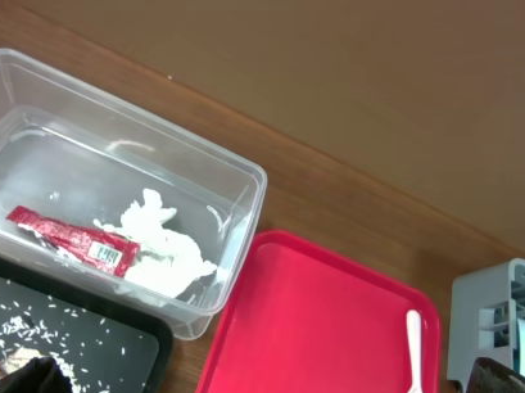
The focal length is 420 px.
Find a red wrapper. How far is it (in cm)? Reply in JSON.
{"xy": [104, 249], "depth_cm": 44.3}
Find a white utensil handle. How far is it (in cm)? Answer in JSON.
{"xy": [412, 319], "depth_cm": 57.5}
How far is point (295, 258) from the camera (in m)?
0.559
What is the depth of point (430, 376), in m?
0.548
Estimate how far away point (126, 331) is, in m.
0.450
